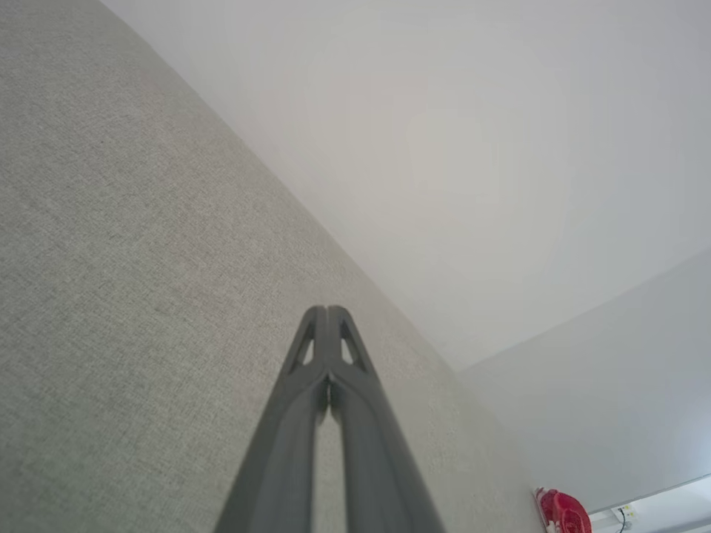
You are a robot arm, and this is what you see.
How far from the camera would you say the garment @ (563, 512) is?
21.2 in
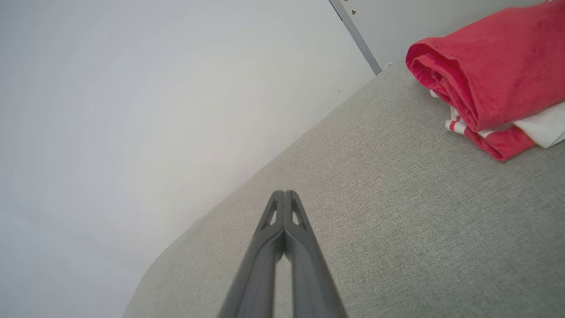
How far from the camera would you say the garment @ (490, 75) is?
6.9 in
